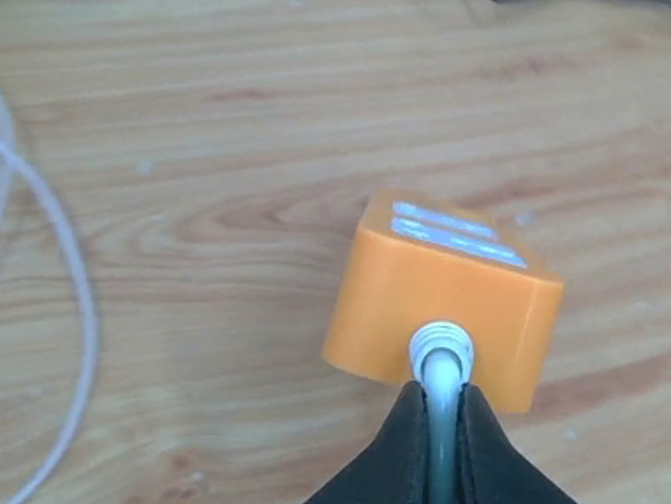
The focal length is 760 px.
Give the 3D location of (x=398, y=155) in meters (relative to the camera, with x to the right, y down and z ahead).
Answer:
(0.030, -0.044, 0.353)

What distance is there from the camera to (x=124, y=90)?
35.8 cm

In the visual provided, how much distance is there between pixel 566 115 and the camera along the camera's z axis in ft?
1.24

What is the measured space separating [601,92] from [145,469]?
0.941ft

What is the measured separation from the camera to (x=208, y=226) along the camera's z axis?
324 mm

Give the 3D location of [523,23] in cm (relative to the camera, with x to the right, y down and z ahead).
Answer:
(10.3, -12.4, 41.3)

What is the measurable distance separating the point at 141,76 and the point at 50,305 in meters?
0.12

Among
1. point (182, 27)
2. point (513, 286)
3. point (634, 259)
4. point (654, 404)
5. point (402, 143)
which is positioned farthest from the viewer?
point (182, 27)

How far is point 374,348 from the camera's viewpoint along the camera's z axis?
0.537ft

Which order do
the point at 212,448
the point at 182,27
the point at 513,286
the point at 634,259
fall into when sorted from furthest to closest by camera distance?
the point at 182,27 → the point at 634,259 → the point at 212,448 → the point at 513,286

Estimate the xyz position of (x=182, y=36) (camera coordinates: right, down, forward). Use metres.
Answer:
(-0.070, -0.101, 0.380)

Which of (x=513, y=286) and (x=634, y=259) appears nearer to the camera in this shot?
(x=513, y=286)

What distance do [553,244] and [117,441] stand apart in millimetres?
196

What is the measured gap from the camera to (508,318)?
157 mm

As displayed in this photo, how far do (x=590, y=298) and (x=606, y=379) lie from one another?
0.04 m

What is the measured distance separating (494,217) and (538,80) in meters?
0.10

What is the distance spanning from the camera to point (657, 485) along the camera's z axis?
0.906 feet

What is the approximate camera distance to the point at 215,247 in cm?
31.8

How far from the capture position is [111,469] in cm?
26.7

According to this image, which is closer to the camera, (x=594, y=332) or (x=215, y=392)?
(x=215, y=392)

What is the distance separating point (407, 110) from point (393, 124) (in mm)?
12

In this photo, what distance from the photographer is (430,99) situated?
375 millimetres

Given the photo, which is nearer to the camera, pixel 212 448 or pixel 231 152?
pixel 212 448
